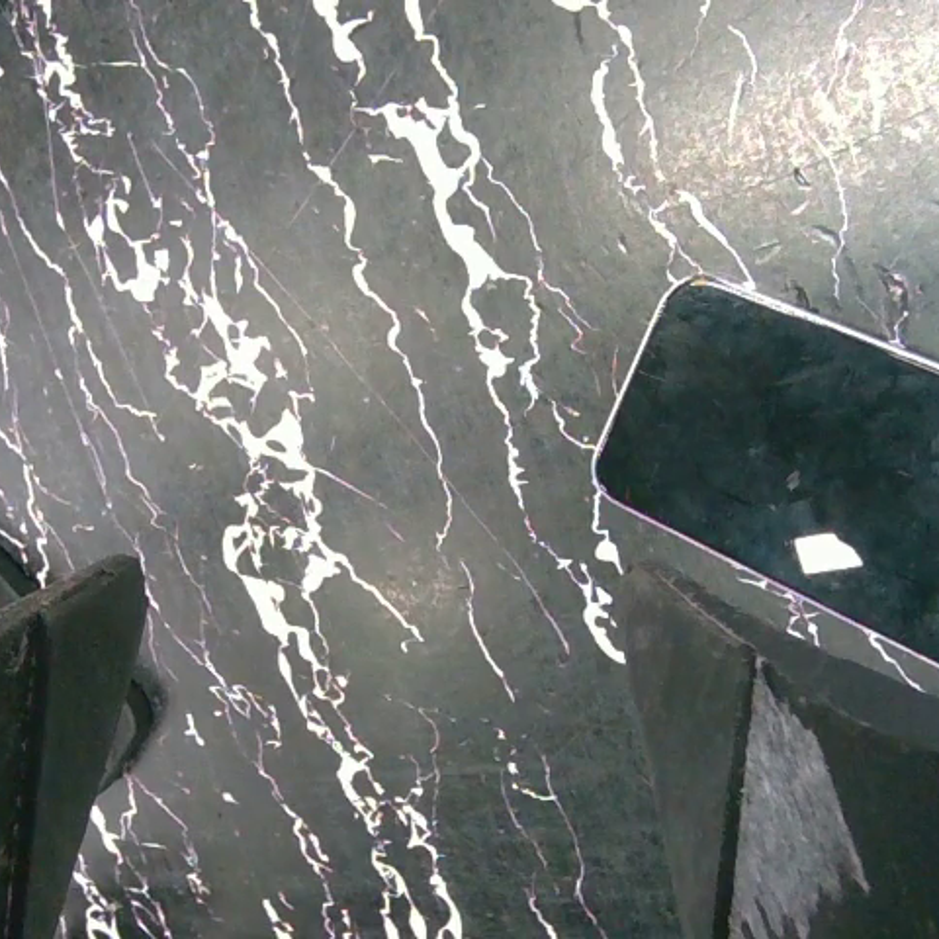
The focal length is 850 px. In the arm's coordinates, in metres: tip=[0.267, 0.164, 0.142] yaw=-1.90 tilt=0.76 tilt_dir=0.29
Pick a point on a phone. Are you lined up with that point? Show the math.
Phone: at (922, 501)
Going straight down, the gripper lands at: (594, 435)
Offset right in the image ≈ 0.089 m
Offset up in the image ≈ -0.007 m
Image right, in the arm's axes = (cos(yaw), sin(yaw)) = (cos(-1.90), sin(-1.90)) = (-0.323, -0.946)
Image up, in the arm's axes = (-sin(yaw), cos(yaw)) = (0.946, -0.323)
Move = offset right × image right + offset up × image up = 0.089 × (-0.323, -0.946) + (-0.007) × (0.946, -0.323) = (-0.035, -0.082) m
New position = tip + move = (0.267, 0.164) + (-0.035, -0.082) = (0.232, 0.082) m
Distance to move = √((-0.035)² + (-0.082)²) = 0.089 m
Lined up (within 0.02 m)? 0.089 ≥ 0.02, so no
